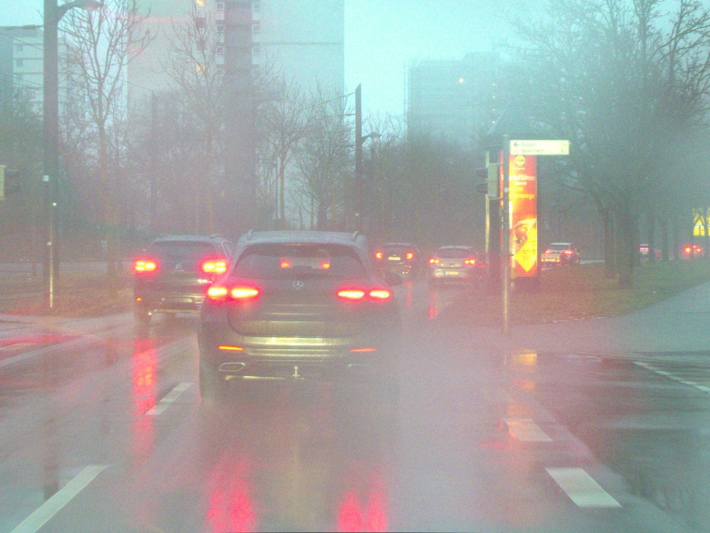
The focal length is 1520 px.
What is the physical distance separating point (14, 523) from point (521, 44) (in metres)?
19.5

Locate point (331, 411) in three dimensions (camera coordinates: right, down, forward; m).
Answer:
(-0.20, 1.23, 13.02)

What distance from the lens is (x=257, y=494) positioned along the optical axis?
1295cm

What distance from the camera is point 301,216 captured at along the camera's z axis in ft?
42.8

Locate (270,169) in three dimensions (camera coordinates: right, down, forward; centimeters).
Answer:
(-74, -83, 1313)

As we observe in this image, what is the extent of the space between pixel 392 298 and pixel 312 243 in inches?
33.2

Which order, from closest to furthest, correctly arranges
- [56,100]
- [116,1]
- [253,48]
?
[56,100] → [116,1] → [253,48]

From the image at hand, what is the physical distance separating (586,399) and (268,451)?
13.9m

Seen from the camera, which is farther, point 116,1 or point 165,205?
point 116,1

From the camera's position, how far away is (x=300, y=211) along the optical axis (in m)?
13.1

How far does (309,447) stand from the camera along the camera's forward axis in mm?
12972

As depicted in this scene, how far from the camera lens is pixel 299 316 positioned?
13033mm

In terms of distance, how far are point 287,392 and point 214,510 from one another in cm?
116

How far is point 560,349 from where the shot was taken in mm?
26171

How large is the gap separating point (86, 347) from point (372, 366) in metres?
2.43

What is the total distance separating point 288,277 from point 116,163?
23.3 metres

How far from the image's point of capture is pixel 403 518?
1290cm

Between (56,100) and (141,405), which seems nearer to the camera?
(141,405)

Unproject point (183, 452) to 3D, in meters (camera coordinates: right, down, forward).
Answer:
(-1.46, 1.58, 12.95)

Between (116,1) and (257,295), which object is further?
(116,1)

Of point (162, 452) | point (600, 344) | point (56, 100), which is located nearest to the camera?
point (162, 452)

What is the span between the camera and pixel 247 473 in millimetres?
12990

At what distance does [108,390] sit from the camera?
12.8m
